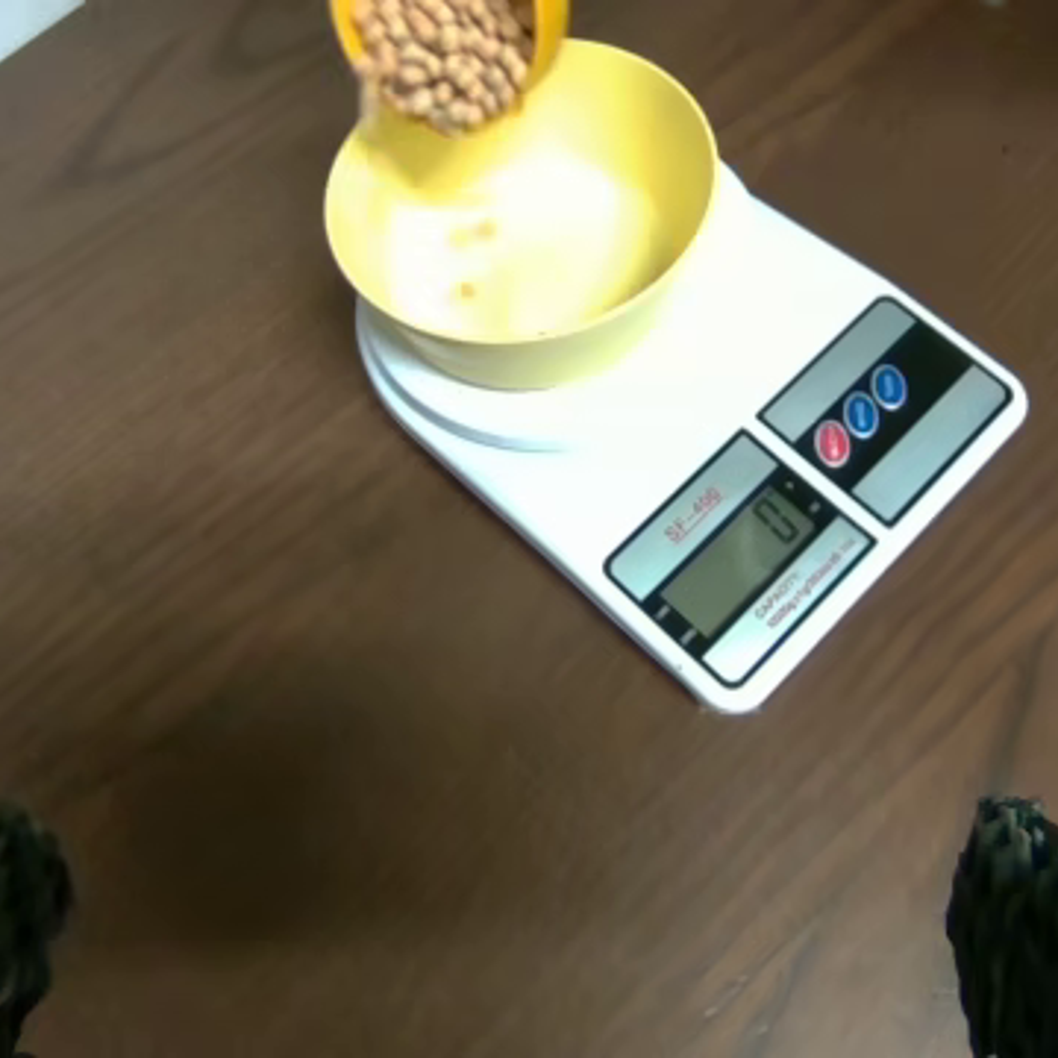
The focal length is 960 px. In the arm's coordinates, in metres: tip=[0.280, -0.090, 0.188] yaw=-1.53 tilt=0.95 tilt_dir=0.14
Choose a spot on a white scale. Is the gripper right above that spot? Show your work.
White scale: pixel (727, 474)
Where the gripper would land: (604, 972)
Offset right in the picture: about 0.045 m
Offset up in the picture: about 0.142 m
Picture right, in the arm's axes = (cos(yaw), sin(yaw)) = (cos(-1.53), sin(-1.53)) = (0.041, -0.999)
Picture up, in the arm's axes = (-sin(yaw), cos(yaw)) = (0.999, 0.041)
Move = offset right * picture right + offset up * picture up = 0.045 * (0.041, -0.999) + 0.142 * (0.999, 0.041) = (0.144, -0.039) m
Goal = tip + move = (0.280, -0.090) + (0.144, -0.039) = (0.424, -0.129) m
Length of the move = sqrt(0.144^2 + (-0.039)^2) = 0.149 m
Lined up (within 0.02 m)? 0.149 >= 0.02, so no
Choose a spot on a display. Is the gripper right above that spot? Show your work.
Display: pixel (765, 533)
Where the gripper would land: (604, 972)
Offset right in the picture: about 0.055 m
Offset up in the picture: about 0.123 m
Picture right, in the arm's axes = (cos(yaw), sin(yaw)) = (cos(-1.53), sin(-1.53)) = (0.041, -0.999)
Picture up, in the arm's axes = (-sin(yaw), cos(yaw)) = (0.999, 0.041)
Move = offset right * picture right + offset up * picture up = 0.055 * (0.041, -0.999) + 0.123 * (0.999, 0.041) = (0.125, -0.050) m
Goal = tip + move = (0.280, -0.090) + (0.125, -0.050) = (0.405, -0.140) m
Length of the move = sqrt(0.125^2 + (-0.050)^2) = 0.135 m
Lined up (within 0.02 m)? 0.135 >= 0.02, so no
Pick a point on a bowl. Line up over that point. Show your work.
Bowl: pixel (512, 233)
Where the gripper would land: (604, 972)
Offset right in the picture: about -0.020 m
Offset up in the picture: about 0.223 m
Picture right, in the arm's axes = (cos(yaw), sin(yaw)) = (cos(-1.53), sin(-1.53)) = (0.041, -0.999)
Picture up, in the arm's axes = (-sin(yaw), cos(yaw)) = (0.999, 0.041)
Move = offset right * picture right + offset up * picture up = -0.020 * (0.041, -0.999) + 0.223 * (0.999, 0.041) = (0.222, 0.029) m
Goal = tip + move = (0.280, -0.090) + (0.222, 0.029) = (0.502, -0.061) m
Length of the move = sqrt(0.222^2 + 0.029^2) = 0.224 m
Lined up before the move (within 0.02 m)? 0.224 >= 0.02, so no
